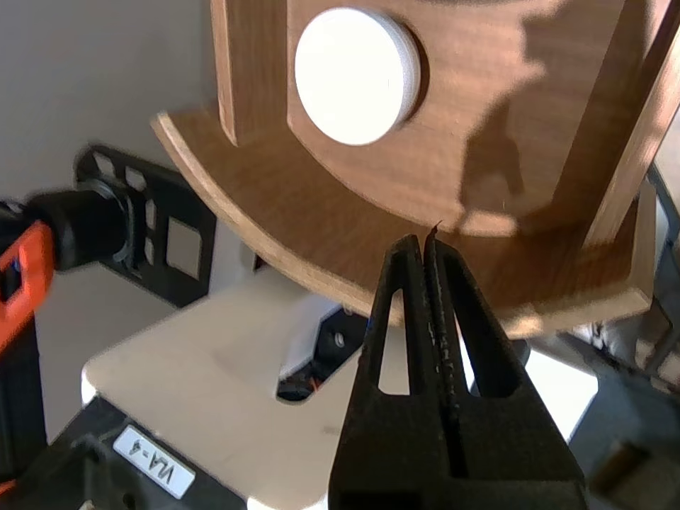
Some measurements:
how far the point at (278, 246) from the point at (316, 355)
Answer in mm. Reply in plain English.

The distance from the point at (278, 246) to the point at (316, 355) is 155 millimeters.

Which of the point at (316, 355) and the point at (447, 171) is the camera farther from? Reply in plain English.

Of the pair the point at (316, 355) and the point at (447, 171), the one farther out is the point at (316, 355).

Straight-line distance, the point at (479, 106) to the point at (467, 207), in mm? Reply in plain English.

The straight-line distance between the point at (479, 106) and the point at (467, 207) is 74 millimeters.

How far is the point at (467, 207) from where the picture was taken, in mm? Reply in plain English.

From where the picture was taken, the point at (467, 207) is about 343 millimeters away.

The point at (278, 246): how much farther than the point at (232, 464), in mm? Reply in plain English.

With the point at (232, 464) set to zero depth, the point at (278, 246) sits at 125 millimeters.

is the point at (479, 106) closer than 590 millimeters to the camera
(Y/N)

Y

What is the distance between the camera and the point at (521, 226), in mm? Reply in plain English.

The point at (521, 226) appears at a camera distance of 325 millimeters.

